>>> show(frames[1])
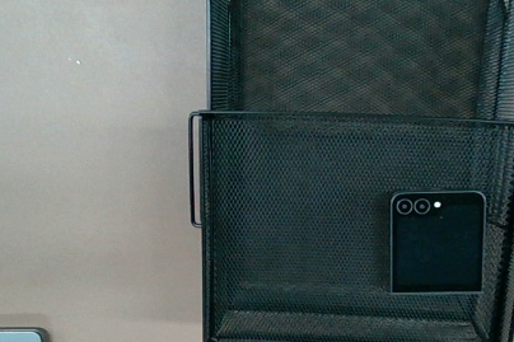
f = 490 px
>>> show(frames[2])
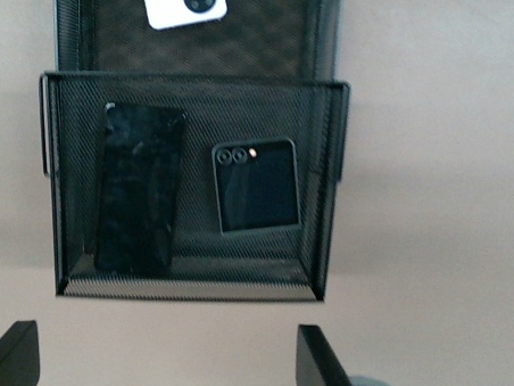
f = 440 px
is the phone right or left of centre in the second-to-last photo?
Right.
